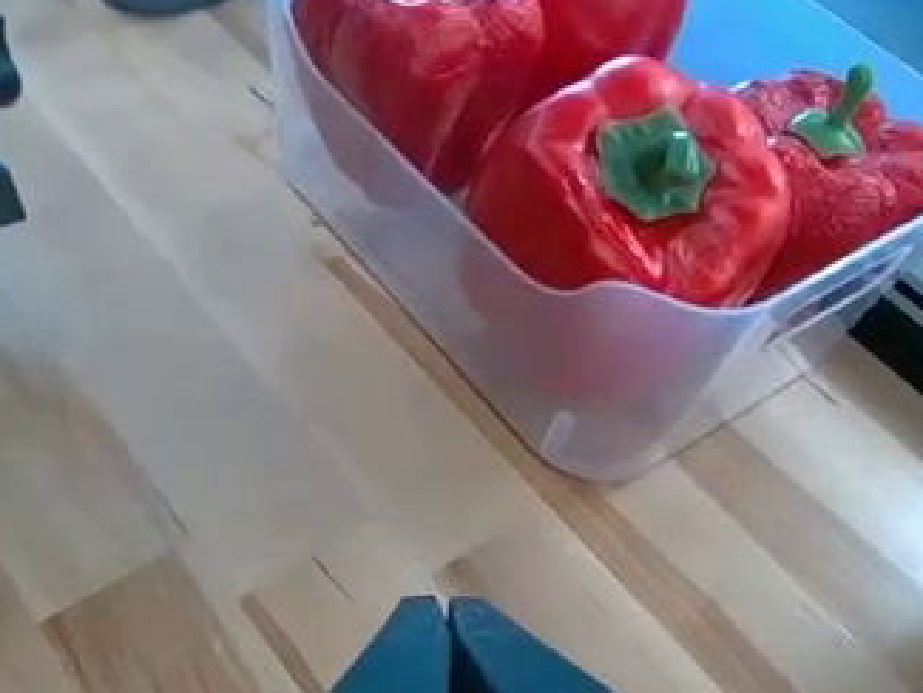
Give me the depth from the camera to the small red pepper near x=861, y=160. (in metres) About 0.254 m.
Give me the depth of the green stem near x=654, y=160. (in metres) About 0.223 m.
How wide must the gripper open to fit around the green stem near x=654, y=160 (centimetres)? About 2.4 cm.
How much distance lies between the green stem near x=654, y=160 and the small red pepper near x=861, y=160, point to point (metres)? About 0.074 m.
